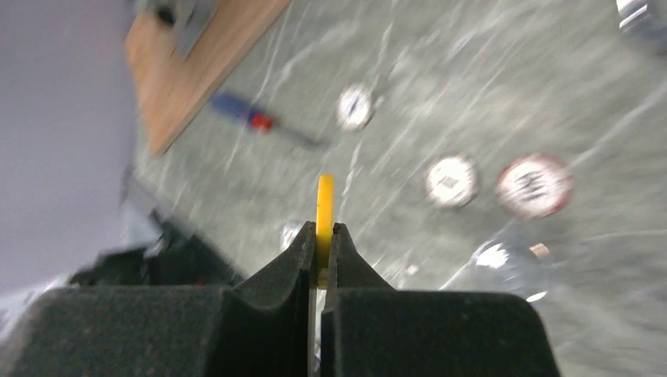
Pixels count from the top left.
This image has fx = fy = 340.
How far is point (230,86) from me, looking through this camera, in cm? ~42.5 centimetres
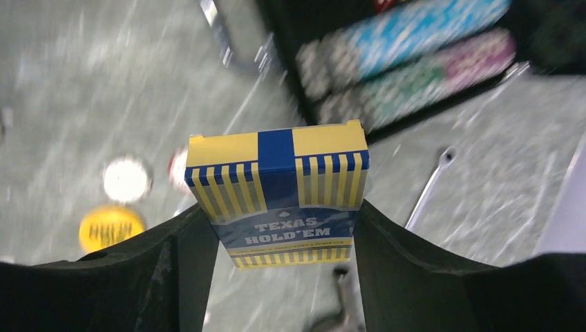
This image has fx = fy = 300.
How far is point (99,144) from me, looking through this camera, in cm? ~23.9 centimetres
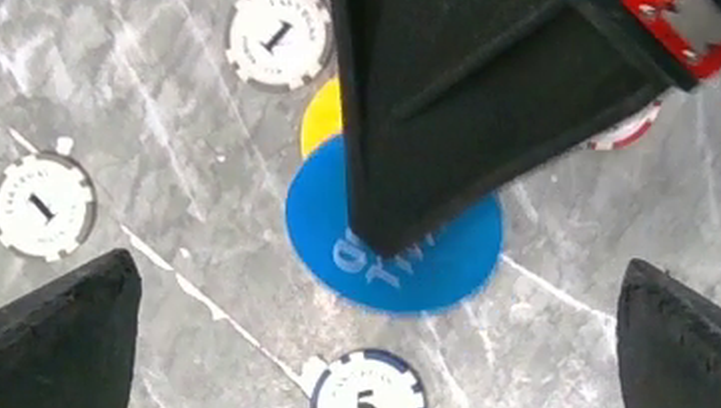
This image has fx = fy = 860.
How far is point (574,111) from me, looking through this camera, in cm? ~15.0 centimetres
